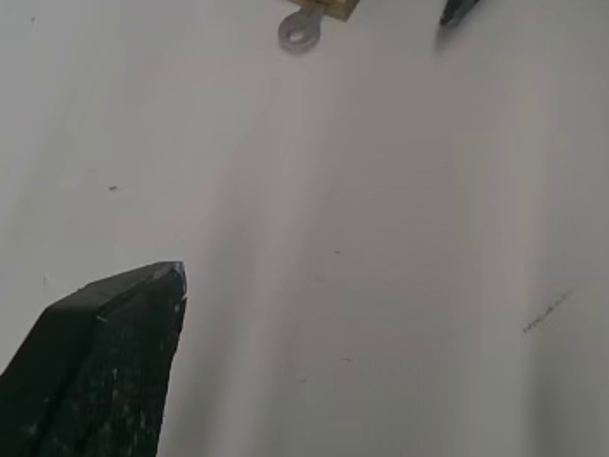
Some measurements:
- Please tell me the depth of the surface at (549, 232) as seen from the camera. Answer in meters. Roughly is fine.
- About 0.17m.
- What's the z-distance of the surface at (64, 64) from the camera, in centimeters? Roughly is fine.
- 20cm or so.
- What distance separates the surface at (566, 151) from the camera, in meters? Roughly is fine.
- Depth: 0.17m.
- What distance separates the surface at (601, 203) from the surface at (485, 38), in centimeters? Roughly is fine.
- roughly 6cm
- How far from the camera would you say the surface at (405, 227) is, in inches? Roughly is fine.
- That's 7in.
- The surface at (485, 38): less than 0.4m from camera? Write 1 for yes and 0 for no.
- 1
